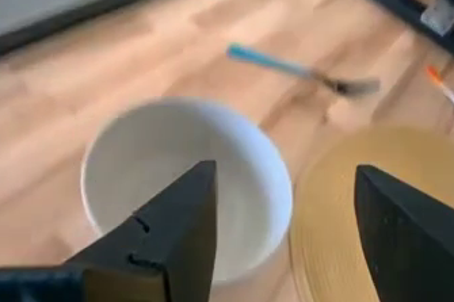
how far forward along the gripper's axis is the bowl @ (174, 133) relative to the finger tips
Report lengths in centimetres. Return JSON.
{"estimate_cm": 27.5}
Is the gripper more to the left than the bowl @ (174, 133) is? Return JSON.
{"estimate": false}
